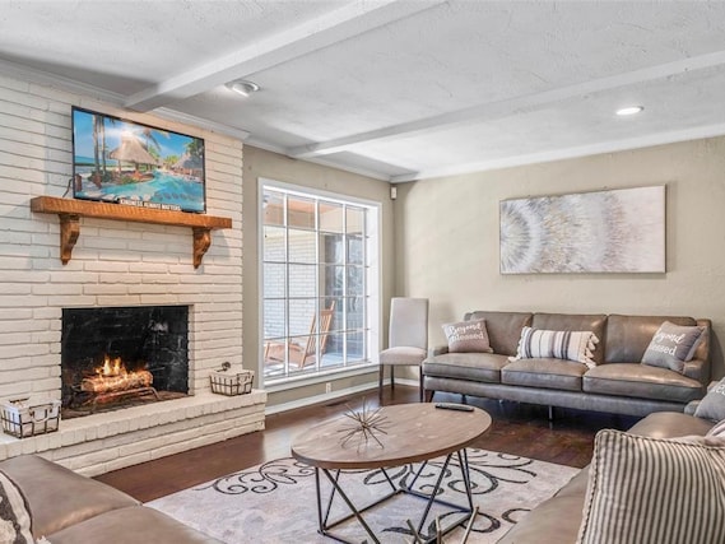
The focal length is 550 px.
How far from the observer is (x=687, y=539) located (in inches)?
40.2

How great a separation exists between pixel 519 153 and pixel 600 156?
75cm

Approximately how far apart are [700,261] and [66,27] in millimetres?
4924

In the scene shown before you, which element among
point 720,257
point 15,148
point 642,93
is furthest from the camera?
point 720,257

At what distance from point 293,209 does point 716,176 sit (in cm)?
376

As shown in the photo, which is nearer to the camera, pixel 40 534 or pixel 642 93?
pixel 40 534

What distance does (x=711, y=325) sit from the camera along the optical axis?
4.59 m

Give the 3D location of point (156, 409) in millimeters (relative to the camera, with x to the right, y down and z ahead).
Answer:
(-1423, 948, 3721)

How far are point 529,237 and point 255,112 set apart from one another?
3009 mm

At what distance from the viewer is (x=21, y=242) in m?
3.19

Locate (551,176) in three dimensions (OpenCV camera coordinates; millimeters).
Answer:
(1871, -949, 5484)

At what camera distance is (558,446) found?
3939 mm

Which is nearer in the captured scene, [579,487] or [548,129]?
[579,487]

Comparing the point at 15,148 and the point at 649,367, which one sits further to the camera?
the point at 649,367

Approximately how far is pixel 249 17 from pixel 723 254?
13.8 ft

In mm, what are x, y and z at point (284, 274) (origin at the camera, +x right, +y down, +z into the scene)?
(-767, 26, 5355)

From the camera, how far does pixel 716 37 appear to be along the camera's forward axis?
2916 millimetres

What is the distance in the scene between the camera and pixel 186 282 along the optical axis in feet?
13.6

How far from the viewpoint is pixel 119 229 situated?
3693 millimetres

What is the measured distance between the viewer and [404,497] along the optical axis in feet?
9.64

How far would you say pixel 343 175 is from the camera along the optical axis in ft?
19.3

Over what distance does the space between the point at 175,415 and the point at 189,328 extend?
735 mm

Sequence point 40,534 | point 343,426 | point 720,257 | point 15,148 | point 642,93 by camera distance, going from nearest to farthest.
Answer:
1. point 40,534
2. point 343,426
3. point 15,148
4. point 642,93
5. point 720,257
